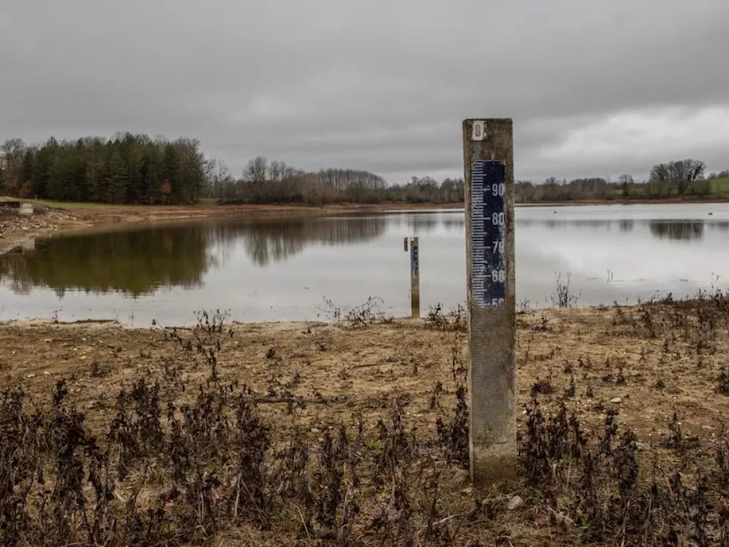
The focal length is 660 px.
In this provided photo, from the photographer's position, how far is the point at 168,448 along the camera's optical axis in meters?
4.65

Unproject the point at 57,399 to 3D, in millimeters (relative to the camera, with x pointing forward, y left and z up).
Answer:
(5226, 2408, -990)

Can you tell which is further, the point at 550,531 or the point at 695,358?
the point at 695,358

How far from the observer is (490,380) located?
156 inches

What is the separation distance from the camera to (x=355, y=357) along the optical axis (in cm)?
823

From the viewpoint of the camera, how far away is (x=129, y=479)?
14.5 feet

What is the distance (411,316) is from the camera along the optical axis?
12.4m

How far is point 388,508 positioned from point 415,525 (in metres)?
0.18

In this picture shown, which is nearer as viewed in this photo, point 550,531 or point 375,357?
point 550,531

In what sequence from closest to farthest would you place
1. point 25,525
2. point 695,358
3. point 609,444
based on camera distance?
point 25,525
point 609,444
point 695,358

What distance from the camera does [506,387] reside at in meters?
3.97

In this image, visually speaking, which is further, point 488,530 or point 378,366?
point 378,366

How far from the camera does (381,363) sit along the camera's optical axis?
25.4ft

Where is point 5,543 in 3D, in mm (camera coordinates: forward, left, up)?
(3333, 1793, -1348)

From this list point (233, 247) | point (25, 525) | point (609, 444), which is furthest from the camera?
point (233, 247)

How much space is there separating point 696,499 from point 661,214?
229 feet

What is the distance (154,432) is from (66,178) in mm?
81655

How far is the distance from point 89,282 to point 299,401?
14.4 metres

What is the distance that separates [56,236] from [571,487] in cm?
4020

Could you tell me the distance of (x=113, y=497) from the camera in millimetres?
3613

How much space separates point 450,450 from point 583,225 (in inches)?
1782

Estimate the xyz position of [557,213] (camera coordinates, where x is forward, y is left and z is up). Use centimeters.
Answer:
(7841, -2324, 721)

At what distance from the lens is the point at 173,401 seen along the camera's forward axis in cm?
631
